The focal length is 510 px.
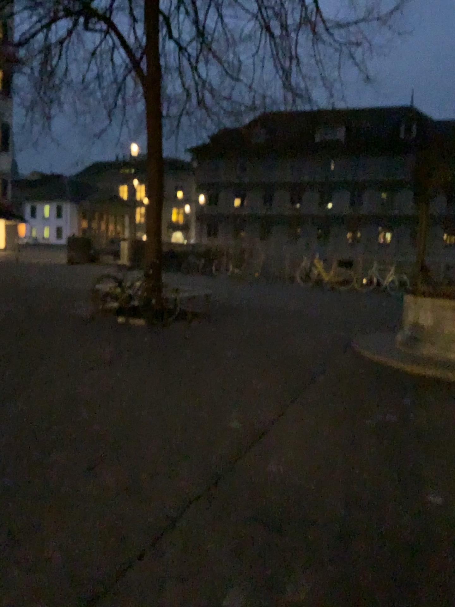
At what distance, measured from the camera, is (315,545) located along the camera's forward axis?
226cm

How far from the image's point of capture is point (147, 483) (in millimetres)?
2725

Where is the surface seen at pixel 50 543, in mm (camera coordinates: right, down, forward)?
(-748, 1040, 2156)

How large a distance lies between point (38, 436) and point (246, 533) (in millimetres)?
1576

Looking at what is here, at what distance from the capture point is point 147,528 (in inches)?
90.8

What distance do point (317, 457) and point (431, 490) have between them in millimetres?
679

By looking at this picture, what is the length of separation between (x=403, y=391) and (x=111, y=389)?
2770mm

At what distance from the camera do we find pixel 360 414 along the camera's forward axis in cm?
415

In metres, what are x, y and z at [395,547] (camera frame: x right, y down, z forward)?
(0.76, 1.13, 2.31)

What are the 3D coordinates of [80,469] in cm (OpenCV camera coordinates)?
(-81, 96, 282)

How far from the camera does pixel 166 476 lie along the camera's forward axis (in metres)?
2.82

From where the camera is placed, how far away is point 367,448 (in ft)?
11.3

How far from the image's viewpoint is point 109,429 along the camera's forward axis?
344 cm

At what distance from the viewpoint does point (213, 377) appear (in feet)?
16.2

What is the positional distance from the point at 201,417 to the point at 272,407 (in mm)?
676

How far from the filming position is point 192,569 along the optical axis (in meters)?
2.06
